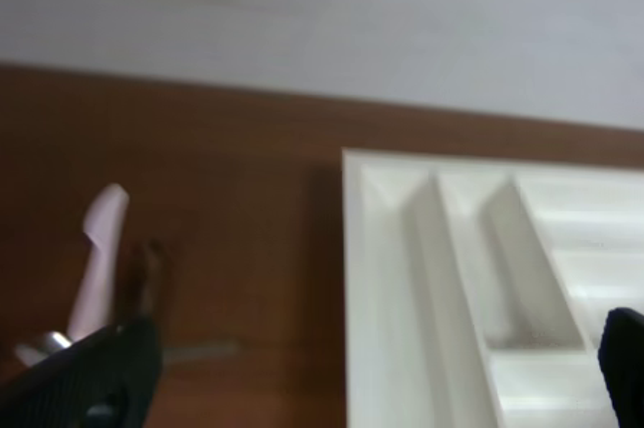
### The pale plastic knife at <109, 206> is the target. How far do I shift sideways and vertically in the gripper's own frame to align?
26.2 cm to the left, 15.3 cm down.

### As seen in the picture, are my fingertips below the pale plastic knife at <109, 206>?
Yes.

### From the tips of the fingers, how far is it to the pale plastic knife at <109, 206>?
43.5 cm.

